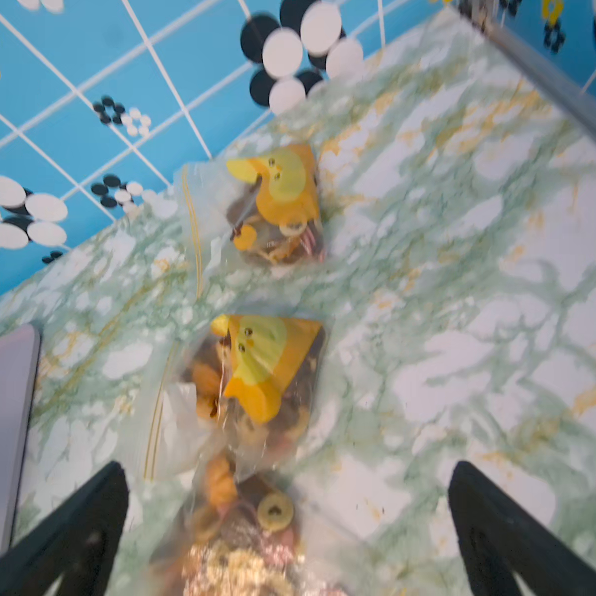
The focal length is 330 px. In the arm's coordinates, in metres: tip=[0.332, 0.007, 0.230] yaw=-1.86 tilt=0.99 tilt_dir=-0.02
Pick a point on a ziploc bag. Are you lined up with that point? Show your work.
Ziploc bag: pixel (248, 201)
Spot straight below the gripper: (381, 479)
Gap right in the image ≈ -0.102 m
Gap up in the image ≈ 0.256 m
Image right, in the arm's axes = (cos(yaw), sin(yaw)) = (cos(-1.86), sin(-1.86)) = (-0.285, -0.958)
Image up, in the arm's axes = (-sin(yaw), cos(yaw)) = (0.958, -0.285)
Move = gap right × image right + gap up × image up = -0.102 × (-0.285, -0.958) + 0.256 × (0.958, -0.285) = (0.274, 0.025) m
Goal = tip + move = (0.332, 0.007) + (0.274, 0.025) = (0.606, 0.032) m
Distance to move = √(0.274² + 0.025²) = 0.275 m
Lined up (within 0.02 m)? 0.275 ≥ 0.02, so no
